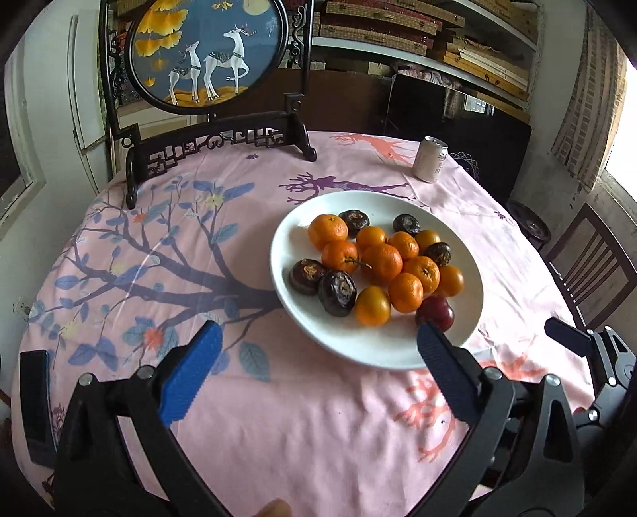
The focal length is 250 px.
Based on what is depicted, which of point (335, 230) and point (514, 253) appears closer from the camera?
point (335, 230)

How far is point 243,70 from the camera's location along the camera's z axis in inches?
13.95

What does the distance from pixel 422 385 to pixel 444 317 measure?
0.070 metres

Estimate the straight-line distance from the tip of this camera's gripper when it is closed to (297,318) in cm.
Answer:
7.4

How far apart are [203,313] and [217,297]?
0.025 meters

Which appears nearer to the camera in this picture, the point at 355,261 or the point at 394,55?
the point at 355,261

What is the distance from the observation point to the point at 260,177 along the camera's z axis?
41.5 centimetres

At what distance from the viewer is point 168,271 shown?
26.3cm

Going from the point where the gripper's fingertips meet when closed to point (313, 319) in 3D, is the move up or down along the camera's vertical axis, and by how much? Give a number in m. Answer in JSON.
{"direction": "down", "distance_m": 0.028}

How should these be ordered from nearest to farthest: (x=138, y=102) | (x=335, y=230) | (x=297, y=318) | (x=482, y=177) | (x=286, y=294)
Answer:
1. (x=297, y=318)
2. (x=286, y=294)
3. (x=335, y=230)
4. (x=138, y=102)
5. (x=482, y=177)

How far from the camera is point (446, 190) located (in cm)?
45.5

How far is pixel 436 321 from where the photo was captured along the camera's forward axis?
8.22 inches

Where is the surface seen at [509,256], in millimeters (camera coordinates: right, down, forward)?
(329, 8, 330)

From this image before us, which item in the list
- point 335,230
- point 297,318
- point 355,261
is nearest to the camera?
point 297,318

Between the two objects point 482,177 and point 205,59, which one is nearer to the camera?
point 205,59

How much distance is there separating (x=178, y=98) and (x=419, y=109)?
3.458 feet

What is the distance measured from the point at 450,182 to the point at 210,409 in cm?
59.3

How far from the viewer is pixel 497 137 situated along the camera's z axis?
1.003 meters

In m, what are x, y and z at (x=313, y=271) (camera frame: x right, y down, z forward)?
(-0.006, 0.019, 0.246)

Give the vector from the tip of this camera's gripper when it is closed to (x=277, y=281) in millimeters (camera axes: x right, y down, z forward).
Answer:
(-38, -8, 95)

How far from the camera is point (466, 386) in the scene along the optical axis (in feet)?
0.212

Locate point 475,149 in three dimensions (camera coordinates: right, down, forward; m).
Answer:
(0.862, -0.566, 1.062)

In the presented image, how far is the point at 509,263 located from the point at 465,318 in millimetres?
192

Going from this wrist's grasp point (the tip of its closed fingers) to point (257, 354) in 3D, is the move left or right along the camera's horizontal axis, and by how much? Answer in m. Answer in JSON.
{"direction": "left", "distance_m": 0.057}

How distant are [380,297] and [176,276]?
231mm

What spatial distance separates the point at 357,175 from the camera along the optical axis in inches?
17.89

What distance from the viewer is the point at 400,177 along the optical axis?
18.53 inches
